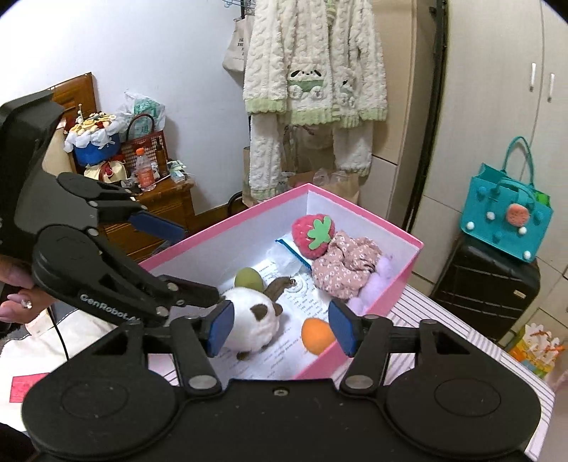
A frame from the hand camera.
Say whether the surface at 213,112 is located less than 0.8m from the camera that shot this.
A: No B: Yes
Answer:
A
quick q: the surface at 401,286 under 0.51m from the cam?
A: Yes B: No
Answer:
A
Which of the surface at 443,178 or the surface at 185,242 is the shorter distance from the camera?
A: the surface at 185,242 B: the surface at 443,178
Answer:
A
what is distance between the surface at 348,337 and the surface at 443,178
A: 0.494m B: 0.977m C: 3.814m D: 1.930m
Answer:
B
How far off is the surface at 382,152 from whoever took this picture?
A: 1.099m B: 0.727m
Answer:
A
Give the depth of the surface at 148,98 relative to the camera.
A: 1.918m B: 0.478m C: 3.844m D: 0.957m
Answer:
D
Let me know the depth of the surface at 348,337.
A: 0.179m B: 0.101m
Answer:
B
